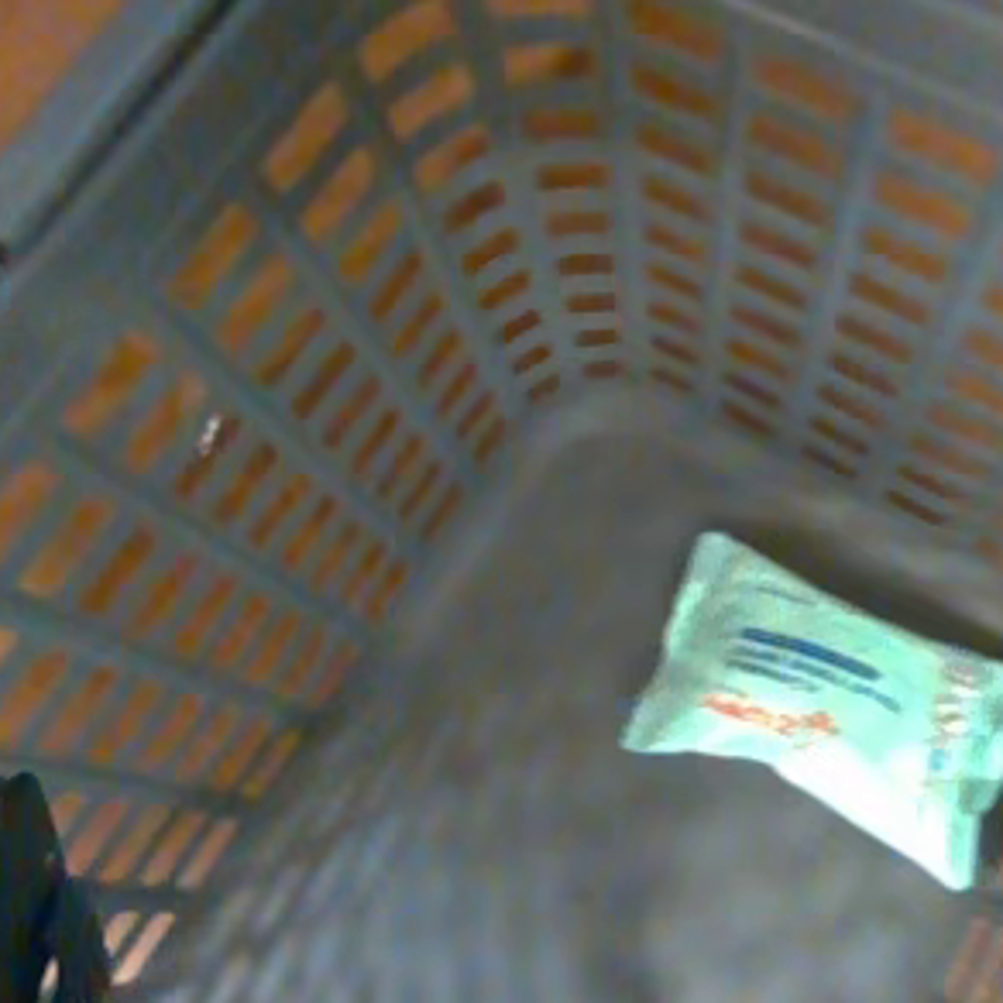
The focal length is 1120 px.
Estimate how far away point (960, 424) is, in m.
0.344
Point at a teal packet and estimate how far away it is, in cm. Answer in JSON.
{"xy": [802, 688], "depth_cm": 39.6}
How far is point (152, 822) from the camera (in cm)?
34.9
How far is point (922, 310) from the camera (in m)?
0.308
